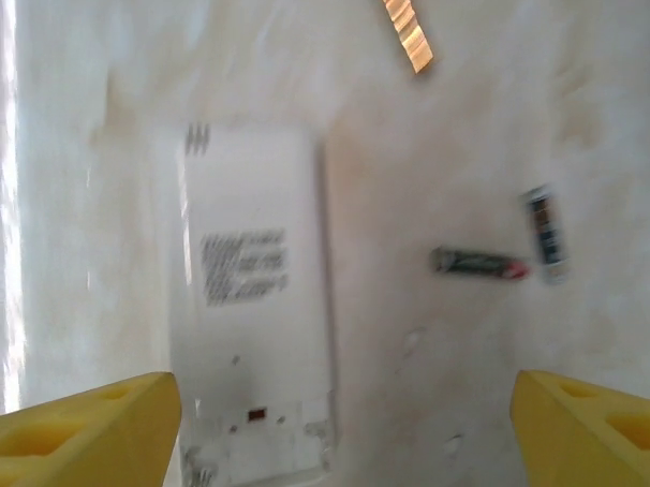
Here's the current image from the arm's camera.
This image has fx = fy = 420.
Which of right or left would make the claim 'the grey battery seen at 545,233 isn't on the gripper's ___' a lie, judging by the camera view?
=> Right.
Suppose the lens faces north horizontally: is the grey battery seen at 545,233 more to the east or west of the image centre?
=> East.
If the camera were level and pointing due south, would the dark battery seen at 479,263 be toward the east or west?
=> West.
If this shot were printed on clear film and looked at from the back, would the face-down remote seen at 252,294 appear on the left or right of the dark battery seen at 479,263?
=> Right.
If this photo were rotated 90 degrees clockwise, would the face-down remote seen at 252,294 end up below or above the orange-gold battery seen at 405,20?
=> Above.
